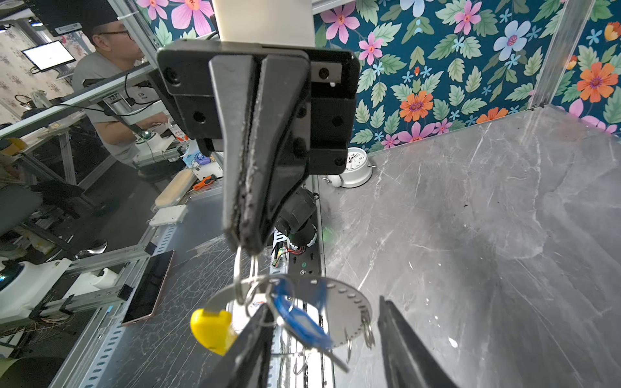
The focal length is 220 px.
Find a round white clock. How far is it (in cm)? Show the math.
Position in the image: (356, 166)
Endpoints: (338, 187), (366, 154)
Span in pixels = sqrt((366 - 338)^2 + (187 - 154)^2) = 43 px
Actual span ≈ 11.7 cm
Distance = focal length * actual span / span in pixels = 220 * 11.7 / 43 = 59.9 cm
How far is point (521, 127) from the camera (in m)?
0.61
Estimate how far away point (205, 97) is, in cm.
11.6
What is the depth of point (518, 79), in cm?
65.9
